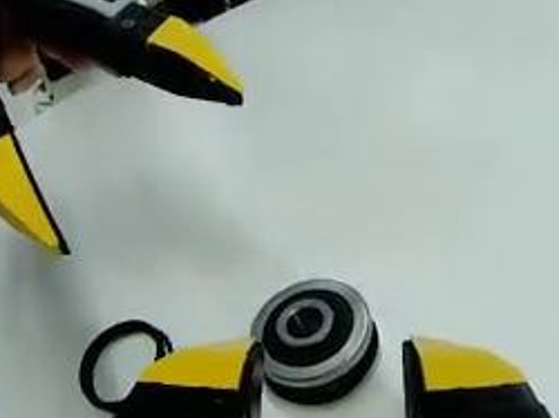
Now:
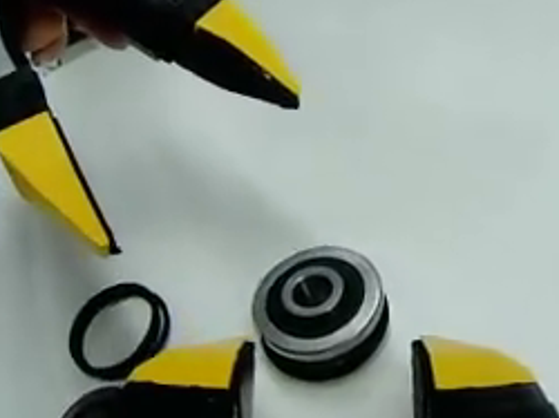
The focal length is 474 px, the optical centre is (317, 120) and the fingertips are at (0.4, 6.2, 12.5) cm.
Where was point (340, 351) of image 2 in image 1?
[333, 377]
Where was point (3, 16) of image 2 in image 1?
out of view
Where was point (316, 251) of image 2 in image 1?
[307, 284]
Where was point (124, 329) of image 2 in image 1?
[131, 364]
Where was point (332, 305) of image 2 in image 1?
[323, 334]
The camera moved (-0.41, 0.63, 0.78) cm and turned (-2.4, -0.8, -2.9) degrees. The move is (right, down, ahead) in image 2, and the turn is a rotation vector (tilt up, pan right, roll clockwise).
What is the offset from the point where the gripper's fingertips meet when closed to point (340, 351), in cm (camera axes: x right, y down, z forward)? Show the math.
In image 1: (333, 377)
Lens distortion: too large to triangulate
Depth by eye: about 12.4 cm
Right of the camera: about 0.7 cm
Down from the camera: about 6.6 cm
From the fingertips = (right, down, depth) - fingertips = (0.7, 6.6, 12.4) - (0.4, 6.2, 12.5) = (0.3, 0.4, -0.1) cm
Between the fingers? yes
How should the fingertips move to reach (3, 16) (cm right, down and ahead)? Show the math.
In image 1: out of view, so can't triangulate
Depth by eye: about 15.2 cm
Right of the camera: about -12.2 cm
Down from the camera: about -4.0 cm
From the fingertips = (right, down, depth) - fingertips = (-12.2, -4.0, 15.2) - (0.4, 6.2, 12.5) = (-12.6, -10.2, 2.7) cm
Between the fingers? no
